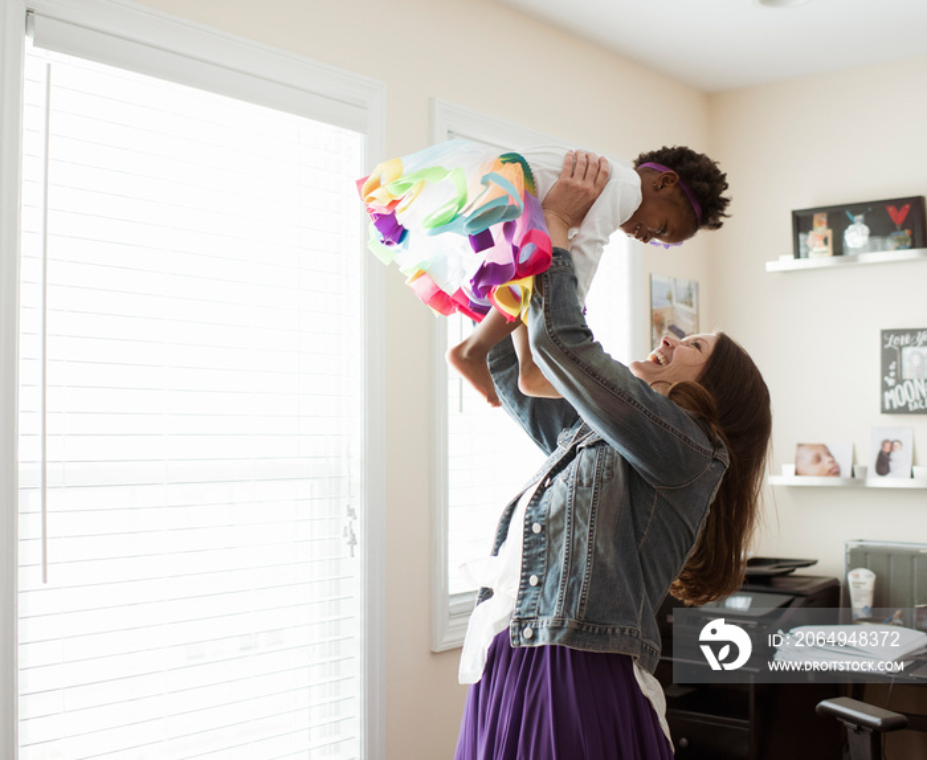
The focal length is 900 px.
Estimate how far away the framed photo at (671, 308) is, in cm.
383.8
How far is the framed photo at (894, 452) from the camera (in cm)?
354.3
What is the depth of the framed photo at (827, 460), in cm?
372.1
